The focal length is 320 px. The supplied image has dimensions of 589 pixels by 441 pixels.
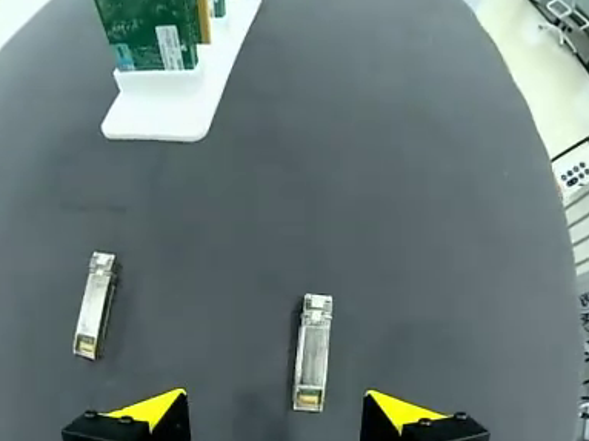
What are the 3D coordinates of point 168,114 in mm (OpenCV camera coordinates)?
(-86, -77, 206)

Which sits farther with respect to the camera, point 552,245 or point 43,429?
point 552,245

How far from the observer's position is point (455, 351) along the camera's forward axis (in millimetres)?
158

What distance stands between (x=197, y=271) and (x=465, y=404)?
0.557 feet

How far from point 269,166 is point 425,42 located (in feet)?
0.843

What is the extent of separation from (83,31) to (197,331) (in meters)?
0.367

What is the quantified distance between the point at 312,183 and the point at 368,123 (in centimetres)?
7.2

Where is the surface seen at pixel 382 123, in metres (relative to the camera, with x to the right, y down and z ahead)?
(0.064, -0.073, 0.228)

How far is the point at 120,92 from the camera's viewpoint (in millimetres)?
210

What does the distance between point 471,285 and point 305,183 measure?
0.397 feet

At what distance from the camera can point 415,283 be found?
17.4cm

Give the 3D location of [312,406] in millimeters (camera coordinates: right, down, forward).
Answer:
(9, 88, 136)

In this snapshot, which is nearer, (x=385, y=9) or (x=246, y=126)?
(x=246, y=126)

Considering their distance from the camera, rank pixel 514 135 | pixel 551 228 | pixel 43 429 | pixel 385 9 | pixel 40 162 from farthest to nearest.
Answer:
1. pixel 385 9
2. pixel 514 135
3. pixel 551 228
4. pixel 40 162
5. pixel 43 429

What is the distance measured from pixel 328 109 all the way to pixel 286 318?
0.151 m

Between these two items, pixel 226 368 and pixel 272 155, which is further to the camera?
pixel 272 155

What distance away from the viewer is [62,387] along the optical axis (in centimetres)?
12.5

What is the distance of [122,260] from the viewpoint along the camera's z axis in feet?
0.532

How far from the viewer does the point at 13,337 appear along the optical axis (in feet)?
0.429

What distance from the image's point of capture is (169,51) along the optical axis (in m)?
0.171

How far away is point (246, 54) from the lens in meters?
0.251

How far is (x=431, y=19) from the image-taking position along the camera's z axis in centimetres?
34.2

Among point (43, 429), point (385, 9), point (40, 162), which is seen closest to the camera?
point (43, 429)
